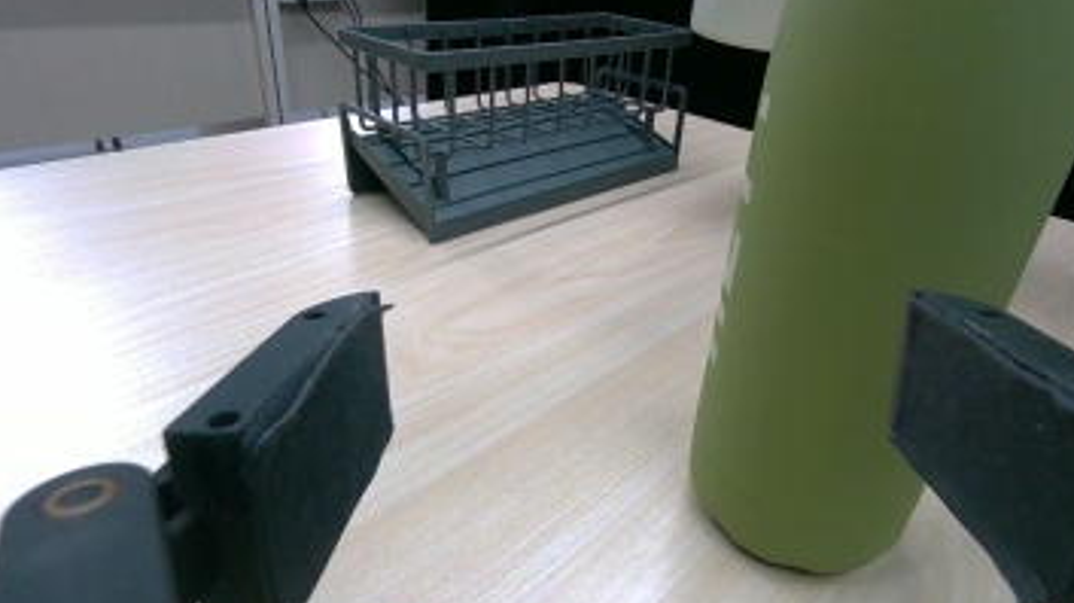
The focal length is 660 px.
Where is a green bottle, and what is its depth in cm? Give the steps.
Location: (902, 217)
Edges: (750, 164), (1025, 260)
Span in the image = √((1025 − 750)² + (260 − 164)²) = 291 px
Physical span ≈ 6.4 cm
Distance = focal length × physical span / span in the image = 660 × 6.4 / 291 = 14.5 cm
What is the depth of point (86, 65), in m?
1.354
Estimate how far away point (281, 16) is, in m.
1.577
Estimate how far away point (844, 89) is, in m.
0.135
